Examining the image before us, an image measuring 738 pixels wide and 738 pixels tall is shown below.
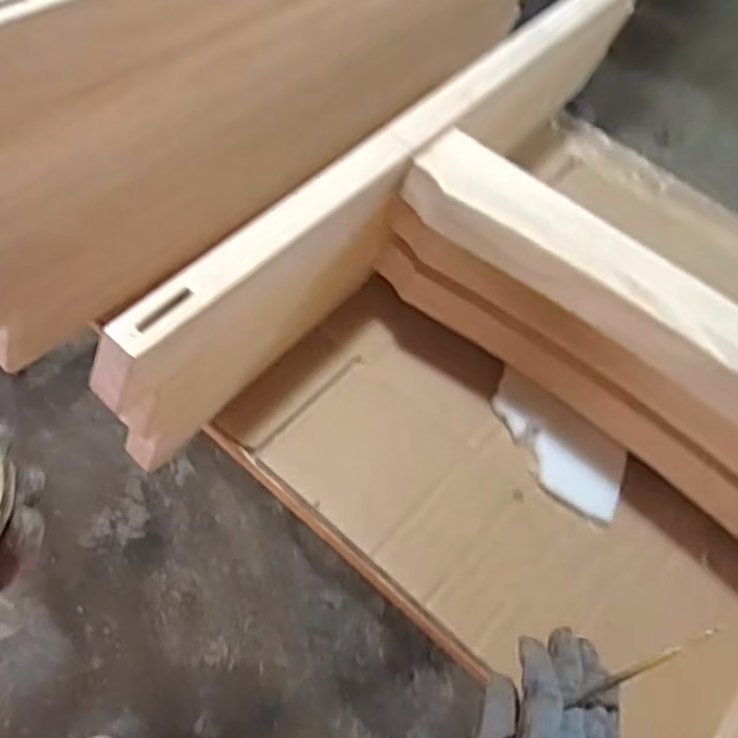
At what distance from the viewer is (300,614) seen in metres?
1.31

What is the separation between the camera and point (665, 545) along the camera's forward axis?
643 mm

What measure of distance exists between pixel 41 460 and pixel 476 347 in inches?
42.63

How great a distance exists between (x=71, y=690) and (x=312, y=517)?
0.87 metres

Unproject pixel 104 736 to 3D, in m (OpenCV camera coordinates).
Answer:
(-0.460, 0.642, 1.138)

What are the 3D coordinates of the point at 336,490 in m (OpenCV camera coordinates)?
(-0.031, 0.107, 0.615)

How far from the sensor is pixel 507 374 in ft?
2.30

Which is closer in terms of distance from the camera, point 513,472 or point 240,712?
point 513,472

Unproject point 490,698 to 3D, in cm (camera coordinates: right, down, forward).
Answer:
(7.6, 21.2, 45.9)

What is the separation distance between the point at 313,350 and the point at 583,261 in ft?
0.81

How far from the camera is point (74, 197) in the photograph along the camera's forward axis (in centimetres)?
53.7

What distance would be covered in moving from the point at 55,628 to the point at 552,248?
1121mm

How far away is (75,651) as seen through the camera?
120.5 centimetres

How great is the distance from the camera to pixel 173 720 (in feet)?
3.88

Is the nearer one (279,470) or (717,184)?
(279,470)

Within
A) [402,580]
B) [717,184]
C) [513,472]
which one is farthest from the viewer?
[717,184]

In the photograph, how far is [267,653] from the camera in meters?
1.27

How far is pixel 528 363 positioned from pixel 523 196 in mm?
160

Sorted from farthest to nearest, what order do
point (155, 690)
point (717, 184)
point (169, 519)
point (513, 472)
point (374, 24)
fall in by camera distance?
point (717, 184), point (169, 519), point (155, 690), point (374, 24), point (513, 472)

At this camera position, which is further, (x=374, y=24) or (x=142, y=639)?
(x=142, y=639)

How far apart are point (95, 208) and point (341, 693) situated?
40.69 inches

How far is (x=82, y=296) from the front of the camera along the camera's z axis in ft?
2.03

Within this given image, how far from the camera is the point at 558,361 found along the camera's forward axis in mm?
675
